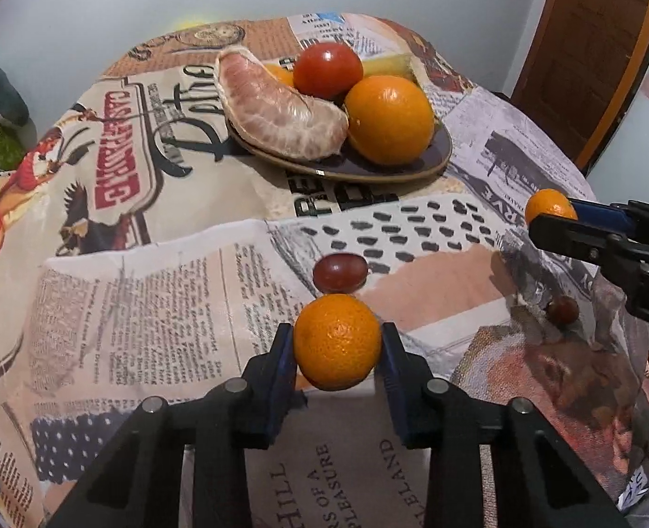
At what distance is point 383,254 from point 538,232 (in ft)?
0.288

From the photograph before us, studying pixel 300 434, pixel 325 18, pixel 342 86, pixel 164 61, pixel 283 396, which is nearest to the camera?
pixel 283 396

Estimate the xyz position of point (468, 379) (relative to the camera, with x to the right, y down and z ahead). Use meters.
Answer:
(0.072, 0.059, 0.123)

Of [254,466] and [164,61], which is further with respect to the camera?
[164,61]

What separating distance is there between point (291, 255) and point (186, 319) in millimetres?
67

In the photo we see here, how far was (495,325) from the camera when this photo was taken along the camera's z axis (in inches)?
5.67

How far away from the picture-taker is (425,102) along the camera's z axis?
0.162m

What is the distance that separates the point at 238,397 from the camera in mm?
74

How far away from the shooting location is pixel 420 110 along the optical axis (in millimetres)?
160

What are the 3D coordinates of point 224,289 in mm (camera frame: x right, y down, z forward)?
(-51, 13, 142)

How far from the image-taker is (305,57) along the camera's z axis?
0.160 metres

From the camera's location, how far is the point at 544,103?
131.3 cm

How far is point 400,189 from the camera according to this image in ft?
0.636

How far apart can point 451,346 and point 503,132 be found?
0.921ft

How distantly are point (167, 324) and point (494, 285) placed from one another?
0.192 metres

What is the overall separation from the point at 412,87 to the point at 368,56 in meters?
0.259

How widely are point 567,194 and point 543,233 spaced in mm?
214

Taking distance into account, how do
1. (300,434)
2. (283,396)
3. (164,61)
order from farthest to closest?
(164,61) > (300,434) > (283,396)

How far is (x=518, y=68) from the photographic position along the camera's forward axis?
1.364m

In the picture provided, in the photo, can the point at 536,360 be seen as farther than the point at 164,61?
No

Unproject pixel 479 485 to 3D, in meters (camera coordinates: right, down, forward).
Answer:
(0.032, 0.047, 0.040)

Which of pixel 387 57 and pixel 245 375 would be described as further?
pixel 387 57

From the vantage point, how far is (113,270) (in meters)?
0.144
